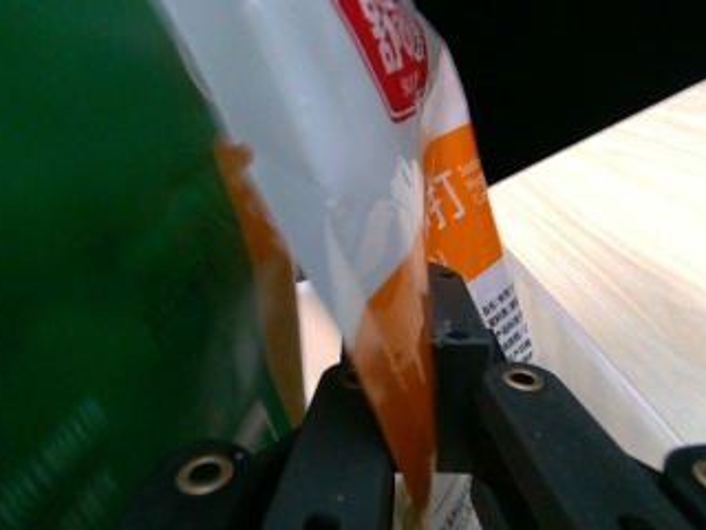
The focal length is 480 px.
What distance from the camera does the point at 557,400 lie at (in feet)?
0.214

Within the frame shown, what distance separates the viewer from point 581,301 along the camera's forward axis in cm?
24.4

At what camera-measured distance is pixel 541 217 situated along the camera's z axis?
1.001ft

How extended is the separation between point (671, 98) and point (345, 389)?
15.35 inches

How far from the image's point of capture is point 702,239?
0.794 feet

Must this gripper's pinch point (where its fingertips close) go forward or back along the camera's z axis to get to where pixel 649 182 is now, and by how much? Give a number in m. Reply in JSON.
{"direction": "forward", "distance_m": 0.177}

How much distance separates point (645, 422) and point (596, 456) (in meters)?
0.163

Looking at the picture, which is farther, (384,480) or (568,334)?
(568,334)

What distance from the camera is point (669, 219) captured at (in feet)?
0.856

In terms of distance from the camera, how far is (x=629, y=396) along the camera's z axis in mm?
197

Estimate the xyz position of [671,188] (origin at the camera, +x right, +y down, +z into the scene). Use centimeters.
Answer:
(18.9, -4.5, 27.8)

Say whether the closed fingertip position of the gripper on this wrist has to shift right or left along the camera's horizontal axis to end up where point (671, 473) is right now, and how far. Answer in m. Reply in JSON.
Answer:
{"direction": "right", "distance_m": 0.026}

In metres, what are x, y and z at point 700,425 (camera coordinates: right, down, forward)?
(0.132, 0.061, 0.178)

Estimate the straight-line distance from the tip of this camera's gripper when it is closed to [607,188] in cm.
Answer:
24.7

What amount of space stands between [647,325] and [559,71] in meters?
0.840

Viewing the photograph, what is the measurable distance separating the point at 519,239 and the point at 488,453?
0.246m

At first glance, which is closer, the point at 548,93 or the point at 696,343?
the point at 696,343

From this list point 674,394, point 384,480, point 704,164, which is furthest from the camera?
point 704,164

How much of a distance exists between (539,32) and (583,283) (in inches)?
30.43

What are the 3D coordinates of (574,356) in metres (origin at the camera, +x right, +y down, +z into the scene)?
(0.104, 0.043, 0.222)

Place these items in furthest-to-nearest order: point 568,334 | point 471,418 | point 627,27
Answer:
1. point 627,27
2. point 568,334
3. point 471,418

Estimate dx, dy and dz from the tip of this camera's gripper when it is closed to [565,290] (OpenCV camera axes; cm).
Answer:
(10.2, 0.7, 14.1)

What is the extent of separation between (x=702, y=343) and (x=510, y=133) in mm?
836

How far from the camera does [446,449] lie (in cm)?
7.8

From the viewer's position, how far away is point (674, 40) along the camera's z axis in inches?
36.58

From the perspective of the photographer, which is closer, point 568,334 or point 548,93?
point 568,334

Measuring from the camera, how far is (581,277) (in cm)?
25.5
